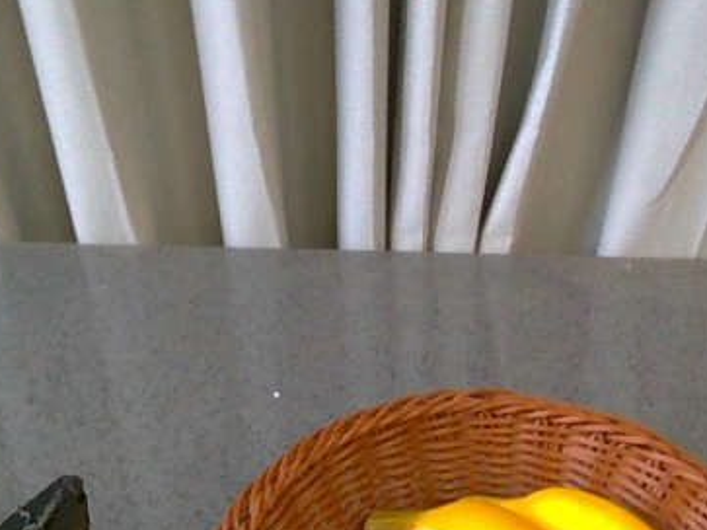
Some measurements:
Less than 17 inches between the lens and point (361,250)? (yes/no)
no
how far between point (618,283) and point (339,256)
In inches, please.
about 9.2 inches
the depth at point (63,166)? In inches, please.
about 26.3 inches
Is point (587,445) nearer the camera than point (339,256), or is it the reverse?
point (587,445)
Find the depth of point (618,283). In inches, please.
about 25.1 inches
Depth of point (41,330) from the viewer? In inches, please.
about 22.6 inches
How far from the camera would you say point (115,316) is? In inches, please.
about 23.3 inches
Work out how far point (63,166) is from point (587,445). In inches, please.
about 19.6 inches
